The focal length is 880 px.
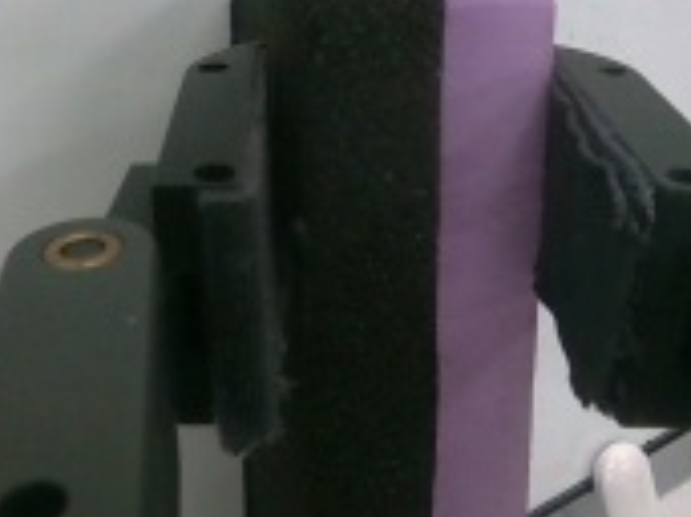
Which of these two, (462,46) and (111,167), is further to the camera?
(111,167)

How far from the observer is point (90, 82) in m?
0.122

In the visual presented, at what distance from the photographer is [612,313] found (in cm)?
8.9

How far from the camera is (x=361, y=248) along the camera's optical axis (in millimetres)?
101

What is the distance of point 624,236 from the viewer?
0.086 metres

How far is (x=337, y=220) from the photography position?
99mm

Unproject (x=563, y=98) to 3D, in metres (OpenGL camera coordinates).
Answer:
(0.025, 0.019, -0.100)

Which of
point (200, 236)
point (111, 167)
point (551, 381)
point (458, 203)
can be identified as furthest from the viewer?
point (551, 381)

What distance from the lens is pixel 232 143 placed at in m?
0.087

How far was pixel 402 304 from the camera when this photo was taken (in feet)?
0.341

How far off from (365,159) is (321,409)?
0.031 metres

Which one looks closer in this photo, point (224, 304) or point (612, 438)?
point (224, 304)

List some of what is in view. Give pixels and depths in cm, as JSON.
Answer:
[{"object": "eraser", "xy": [402, 325], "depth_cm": 10.5}]

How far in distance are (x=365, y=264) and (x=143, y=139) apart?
0.045 metres

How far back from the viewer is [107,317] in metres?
0.070

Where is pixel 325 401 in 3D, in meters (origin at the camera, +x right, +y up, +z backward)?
(-0.002, -0.017, -0.107)

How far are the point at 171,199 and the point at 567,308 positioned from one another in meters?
0.047
